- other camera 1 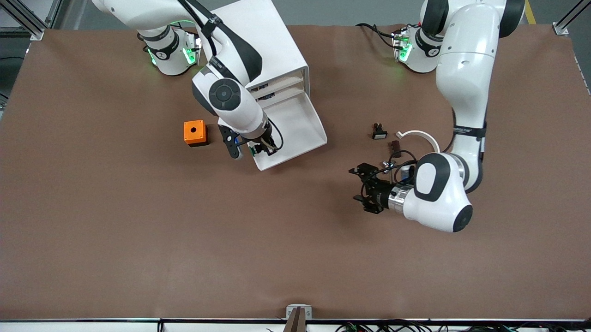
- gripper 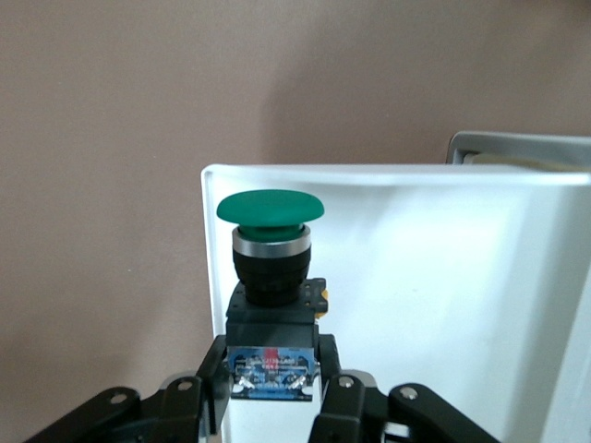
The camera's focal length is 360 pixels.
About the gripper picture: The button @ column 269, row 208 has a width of 3.6 cm.
